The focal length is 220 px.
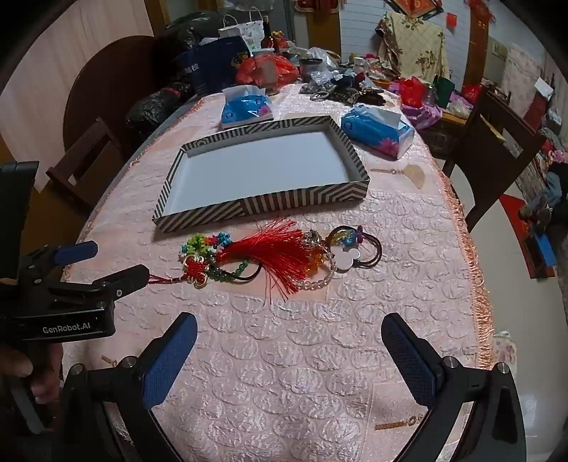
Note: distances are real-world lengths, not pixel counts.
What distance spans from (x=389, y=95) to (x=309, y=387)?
0.846m

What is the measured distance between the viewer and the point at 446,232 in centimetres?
26.1

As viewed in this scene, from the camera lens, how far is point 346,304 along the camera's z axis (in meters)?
0.232

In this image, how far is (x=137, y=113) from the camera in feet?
2.112

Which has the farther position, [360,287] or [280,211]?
[280,211]

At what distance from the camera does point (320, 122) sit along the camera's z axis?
1.324ft

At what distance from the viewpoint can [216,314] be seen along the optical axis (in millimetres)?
242

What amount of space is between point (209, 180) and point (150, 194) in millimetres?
147

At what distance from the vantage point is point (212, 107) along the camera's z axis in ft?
1.992

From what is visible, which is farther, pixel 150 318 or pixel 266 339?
pixel 150 318

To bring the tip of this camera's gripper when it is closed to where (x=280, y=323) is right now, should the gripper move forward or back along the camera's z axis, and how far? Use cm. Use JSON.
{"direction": "forward", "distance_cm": 10.1}

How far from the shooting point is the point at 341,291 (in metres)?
0.240

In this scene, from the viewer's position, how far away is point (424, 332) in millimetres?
199

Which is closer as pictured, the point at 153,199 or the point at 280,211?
the point at 280,211

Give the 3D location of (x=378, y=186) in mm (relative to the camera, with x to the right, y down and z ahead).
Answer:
(150, -106, 321)

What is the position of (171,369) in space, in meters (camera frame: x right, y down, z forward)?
(-0.049, 0.051, 0.075)

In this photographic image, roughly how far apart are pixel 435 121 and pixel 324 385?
6.321ft

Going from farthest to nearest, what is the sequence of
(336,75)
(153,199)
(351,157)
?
(336,75) > (153,199) > (351,157)

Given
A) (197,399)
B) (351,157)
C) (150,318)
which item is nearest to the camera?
(197,399)

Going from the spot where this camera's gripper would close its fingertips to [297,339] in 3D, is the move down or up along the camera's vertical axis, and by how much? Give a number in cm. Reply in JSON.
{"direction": "down", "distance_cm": 5.7}

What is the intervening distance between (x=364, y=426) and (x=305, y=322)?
0.135 m

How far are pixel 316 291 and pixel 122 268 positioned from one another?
0.320 metres

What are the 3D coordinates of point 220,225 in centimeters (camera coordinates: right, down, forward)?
(-9.6, -4.0, 31.3)

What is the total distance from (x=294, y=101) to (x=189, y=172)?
395mm

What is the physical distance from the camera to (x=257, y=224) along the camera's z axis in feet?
0.998

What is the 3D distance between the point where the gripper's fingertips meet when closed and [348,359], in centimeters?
12.2

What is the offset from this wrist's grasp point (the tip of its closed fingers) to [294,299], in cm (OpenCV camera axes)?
(0.9, 1.7, 11.5)
